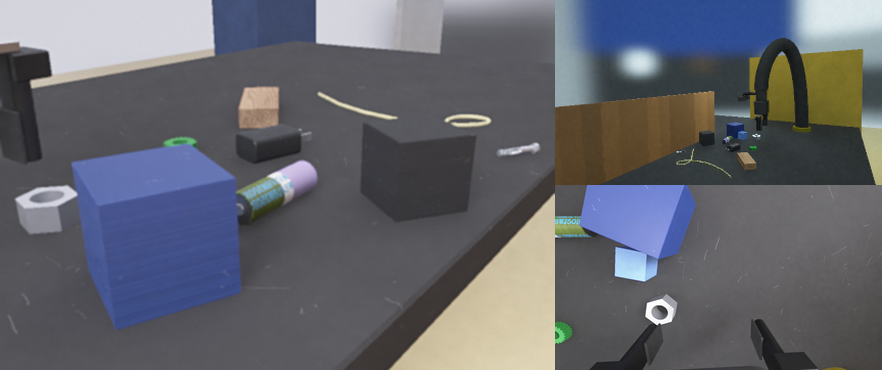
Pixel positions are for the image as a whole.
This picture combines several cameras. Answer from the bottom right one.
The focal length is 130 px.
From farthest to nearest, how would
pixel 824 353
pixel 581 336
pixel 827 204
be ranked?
pixel 824 353 → pixel 581 336 → pixel 827 204

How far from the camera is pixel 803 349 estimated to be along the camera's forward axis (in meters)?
0.207

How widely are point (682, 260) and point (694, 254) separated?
0.017 meters

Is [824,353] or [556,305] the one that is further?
[824,353]

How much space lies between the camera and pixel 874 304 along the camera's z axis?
0.192 metres

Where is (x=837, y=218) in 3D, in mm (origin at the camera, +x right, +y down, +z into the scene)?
(144, -72, 160)

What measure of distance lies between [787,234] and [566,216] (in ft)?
0.790

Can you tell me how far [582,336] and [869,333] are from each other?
42.5cm

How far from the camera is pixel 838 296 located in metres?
0.186

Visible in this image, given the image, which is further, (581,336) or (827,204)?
(581,336)

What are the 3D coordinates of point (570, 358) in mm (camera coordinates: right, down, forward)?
(-218, 120, 195)

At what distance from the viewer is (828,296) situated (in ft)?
0.609

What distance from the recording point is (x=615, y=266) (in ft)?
0.442

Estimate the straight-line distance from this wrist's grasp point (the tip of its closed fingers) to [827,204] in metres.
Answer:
0.202

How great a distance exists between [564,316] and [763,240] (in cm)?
28.1

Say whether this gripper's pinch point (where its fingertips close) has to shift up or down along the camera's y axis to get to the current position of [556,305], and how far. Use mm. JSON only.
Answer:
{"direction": "up", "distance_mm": 21}

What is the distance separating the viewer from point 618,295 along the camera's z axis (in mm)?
174

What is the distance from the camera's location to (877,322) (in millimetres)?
200

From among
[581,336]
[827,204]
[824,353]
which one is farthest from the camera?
[824,353]

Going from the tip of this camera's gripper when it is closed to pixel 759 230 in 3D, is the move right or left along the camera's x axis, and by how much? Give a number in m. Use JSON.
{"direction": "right", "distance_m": 0.062}

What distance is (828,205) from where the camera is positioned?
0.156 metres

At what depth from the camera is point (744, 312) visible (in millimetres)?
187

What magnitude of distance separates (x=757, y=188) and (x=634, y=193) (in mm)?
124

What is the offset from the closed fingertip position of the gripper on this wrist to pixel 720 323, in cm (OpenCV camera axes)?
(1.5, 0.9, 4.6)

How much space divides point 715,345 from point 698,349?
26 mm

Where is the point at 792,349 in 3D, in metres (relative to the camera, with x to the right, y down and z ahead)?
(0.115, 0.112, 0.206)
